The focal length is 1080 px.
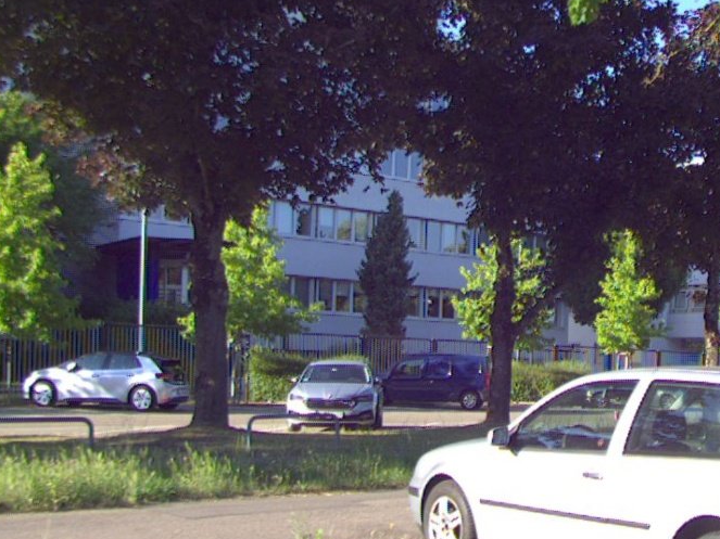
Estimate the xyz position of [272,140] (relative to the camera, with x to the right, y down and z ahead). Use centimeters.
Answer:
(-128, -186, 1679)

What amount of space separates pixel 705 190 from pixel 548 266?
554cm

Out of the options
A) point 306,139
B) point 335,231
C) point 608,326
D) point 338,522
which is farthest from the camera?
point 335,231

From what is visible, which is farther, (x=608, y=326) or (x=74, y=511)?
(x=608, y=326)

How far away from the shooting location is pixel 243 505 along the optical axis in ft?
30.2

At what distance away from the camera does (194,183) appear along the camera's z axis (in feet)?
56.0

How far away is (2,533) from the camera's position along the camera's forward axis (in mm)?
7771

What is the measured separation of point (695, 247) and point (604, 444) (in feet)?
64.9

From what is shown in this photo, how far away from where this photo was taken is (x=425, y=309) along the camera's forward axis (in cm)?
6000

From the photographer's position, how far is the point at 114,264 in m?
50.0

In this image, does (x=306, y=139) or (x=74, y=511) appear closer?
(x=74, y=511)

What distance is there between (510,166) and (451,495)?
46.0 feet

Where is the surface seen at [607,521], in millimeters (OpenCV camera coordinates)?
(1418, 1379, 5962)

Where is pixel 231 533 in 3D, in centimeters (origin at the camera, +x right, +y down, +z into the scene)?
(-92, 187, 793)

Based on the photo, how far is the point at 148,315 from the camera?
42.7 m

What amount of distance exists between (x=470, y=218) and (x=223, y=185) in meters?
5.83

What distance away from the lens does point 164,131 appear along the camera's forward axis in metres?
16.2

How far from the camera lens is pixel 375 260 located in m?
52.8

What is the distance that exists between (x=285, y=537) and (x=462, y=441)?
4.87 feet

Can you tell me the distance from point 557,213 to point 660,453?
1429 cm

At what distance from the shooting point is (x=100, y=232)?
164ft

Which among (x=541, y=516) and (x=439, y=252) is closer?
(x=541, y=516)

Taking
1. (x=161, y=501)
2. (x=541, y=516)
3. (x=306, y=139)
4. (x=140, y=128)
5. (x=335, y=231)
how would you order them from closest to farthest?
(x=541, y=516)
(x=161, y=501)
(x=306, y=139)
(x=140, y=128)
(x=335, y=231)
